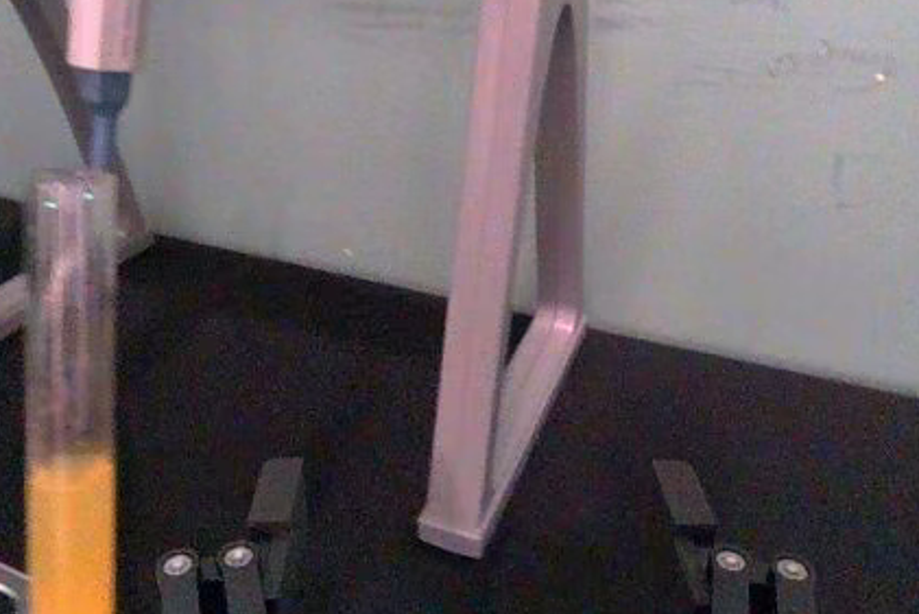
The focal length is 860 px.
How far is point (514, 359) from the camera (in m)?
0.416
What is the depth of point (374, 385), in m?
0.417
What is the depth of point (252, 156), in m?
0.513
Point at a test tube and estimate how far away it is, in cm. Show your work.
Location: (73, 230)
Opposite edges: (27, 454), (112, 454)
Span in the image = 112 − 27 = 85 px
Real span ≈ 1.8 cm
Depth = focal length × real span / span in the image = 860 × 1.8 / 85 = 18.2 cm
